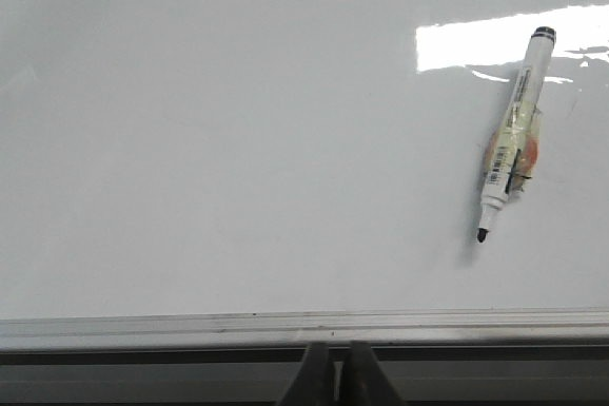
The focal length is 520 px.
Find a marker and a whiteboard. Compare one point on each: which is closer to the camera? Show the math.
Marker: at (513, 131), depth ≈ 30.4 cm
Whiteboard: at (209, 155), depth ≈ 34.1 cm
Comparison: 30.4 < 34.1
Answer: marker
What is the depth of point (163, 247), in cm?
32.9
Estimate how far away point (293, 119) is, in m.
0.343
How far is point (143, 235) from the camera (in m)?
0.332
